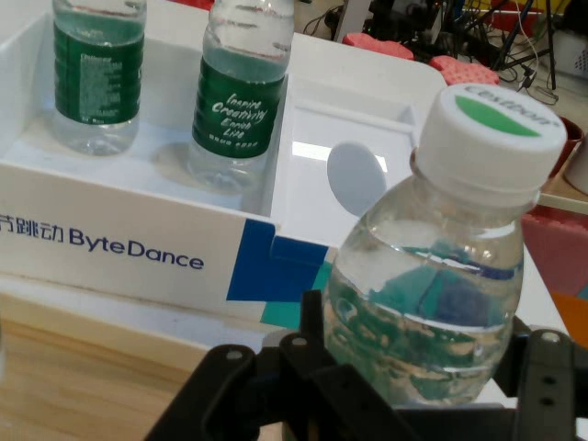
Seen from the camera, the point at (x=187, y=247) lies at a depth of 12 inches.
Between the point at (x=16, y=201) and the point at (x=525, y=165), the more distant from the lens is the point at (x=16, y=201).
The photo places the point at (x=339, y=122) at a depth of 16 inches.
Of the point at (x=545, y=280) and the point at (x=336, y=234), the shallower in depth is the point at (x=336, y=234).
The range from the camera to the point at (x=259, y=264) is 12 inches.
